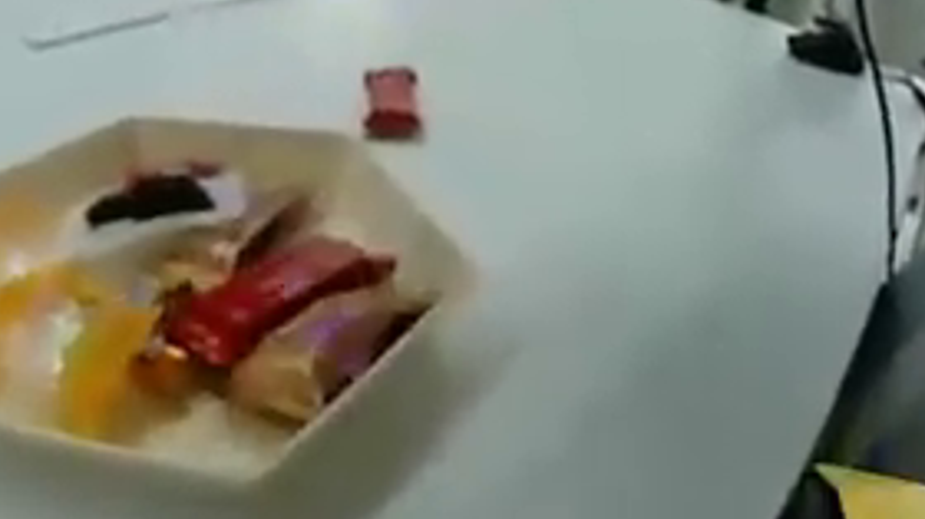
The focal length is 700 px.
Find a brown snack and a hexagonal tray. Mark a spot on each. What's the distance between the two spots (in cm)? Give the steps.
Brown snack: pixel (292, 375), depth ≈ 20.5 cm
Hexagonal tray: pixel (226, 447), depth ≈ 20.0 cm
Offset across the image ≈ 3.1 cm
Depth offset = 20.5 - 20.0 = 0.5 cm
Straight-line distance = sqrt(offset across the image^2 + depth offset^2) = sqrt(3.1^2 + 0.5^2) = 3.1 cm
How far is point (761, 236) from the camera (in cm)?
33.5
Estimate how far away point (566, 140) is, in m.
0.42
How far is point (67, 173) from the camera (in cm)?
30.3
